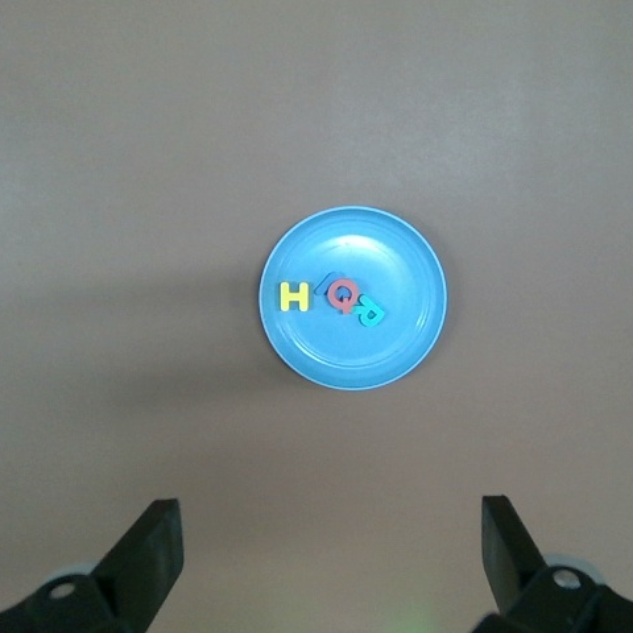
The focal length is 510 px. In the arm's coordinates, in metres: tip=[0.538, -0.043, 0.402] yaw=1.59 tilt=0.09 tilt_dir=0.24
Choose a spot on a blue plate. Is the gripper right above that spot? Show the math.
Blue plate: at (354, 282)
Spot straight below the gripper: (345, 299)
Error right in the picture ≈ 0.008 m
Error up in the picture ≈ 0.017 m
Picture right, in the arm's axes = (cos(yaw), sin(yaw)) = (cos(1.59), sin(1.59)) = (-0.019, 1.000)
Picture up, in the arm's axes = (-sin(yaw), cos(yaw)) = (-1.000, -0.019)
Move = error right × picture right + error up × picture up = 0.008 × (-0.019, 1.000) + 0.017 × (-1.000, -0.019) = (-0.017, 0.008) m
Target = tip + move = (0.538, -0.043) + (-0.017, 0.008) = (0.521, -0.035) m
Length of the move = √((-0.017)² + 0.008²) = 0.019 m
Lined up (within 0.02 m)? 0.019 < 0.02, so yes
